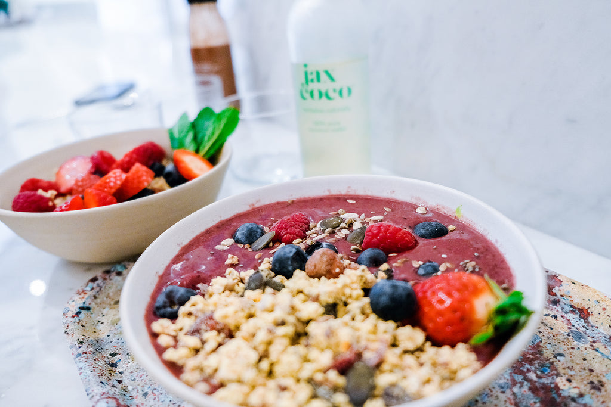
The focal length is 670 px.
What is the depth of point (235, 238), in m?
0.308
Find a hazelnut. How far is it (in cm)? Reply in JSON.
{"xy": [324, 264], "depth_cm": 27.1}
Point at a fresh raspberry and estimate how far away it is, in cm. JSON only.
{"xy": [388, 238], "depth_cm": 28.5}
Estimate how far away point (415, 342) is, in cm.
23.8
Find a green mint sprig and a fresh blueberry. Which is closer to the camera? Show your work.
Green mint sprig: at (204, 130), depth ≈ 40.1 cm
Fresh blueberry: at (392, 300), depth ≈ 24.5 cm
Compare the depths: 24.5 < 40.1
Answer: fresh blueberry
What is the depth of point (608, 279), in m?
0.312
